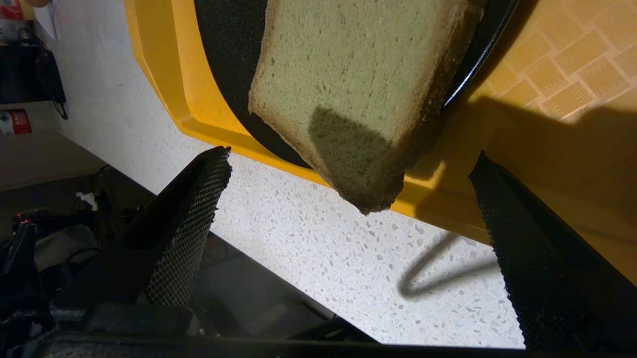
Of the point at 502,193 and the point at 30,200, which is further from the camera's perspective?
the point at 30,200

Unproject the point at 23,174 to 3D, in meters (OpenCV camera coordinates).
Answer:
(-1.455, -0.026, 1.553)

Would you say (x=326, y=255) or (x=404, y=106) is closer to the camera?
(x=404, y=106)

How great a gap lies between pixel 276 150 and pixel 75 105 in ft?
2.353

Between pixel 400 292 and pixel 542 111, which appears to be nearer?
pixel 542 111

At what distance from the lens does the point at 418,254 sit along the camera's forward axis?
0.169m

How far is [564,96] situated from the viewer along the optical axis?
4.26 inches

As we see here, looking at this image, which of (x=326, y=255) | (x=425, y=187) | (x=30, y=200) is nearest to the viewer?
(x=425, y=187)

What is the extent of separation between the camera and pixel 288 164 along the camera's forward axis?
0.200m

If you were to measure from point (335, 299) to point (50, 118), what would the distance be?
988mm

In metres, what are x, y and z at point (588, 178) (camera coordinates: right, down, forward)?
(0.091, 0.000, 0.110)

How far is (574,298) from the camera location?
0.069 m

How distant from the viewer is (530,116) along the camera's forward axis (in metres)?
0.116

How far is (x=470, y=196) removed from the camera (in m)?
0.139

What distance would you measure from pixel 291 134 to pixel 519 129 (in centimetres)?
9.7

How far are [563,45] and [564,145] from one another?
0.109ft

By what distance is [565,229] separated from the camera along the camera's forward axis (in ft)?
0.276

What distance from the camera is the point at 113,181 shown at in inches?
37.31

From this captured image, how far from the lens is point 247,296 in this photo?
184.7cm

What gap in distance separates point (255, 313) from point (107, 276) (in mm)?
1883

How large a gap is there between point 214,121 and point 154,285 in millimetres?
226

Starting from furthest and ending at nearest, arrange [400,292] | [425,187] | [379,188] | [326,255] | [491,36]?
[326,255], [400,292], [425,187], [379,188], [491,36]

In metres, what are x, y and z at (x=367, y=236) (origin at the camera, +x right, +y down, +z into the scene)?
(0.027, 0.033, 0.191)
